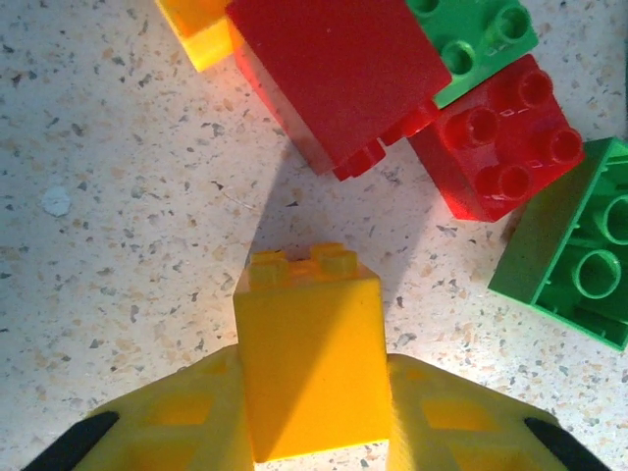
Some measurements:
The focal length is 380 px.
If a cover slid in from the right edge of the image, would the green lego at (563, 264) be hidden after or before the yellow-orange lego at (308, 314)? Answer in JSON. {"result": "before"}
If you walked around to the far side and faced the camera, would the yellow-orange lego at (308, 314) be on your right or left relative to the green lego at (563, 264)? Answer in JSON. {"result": "right"}
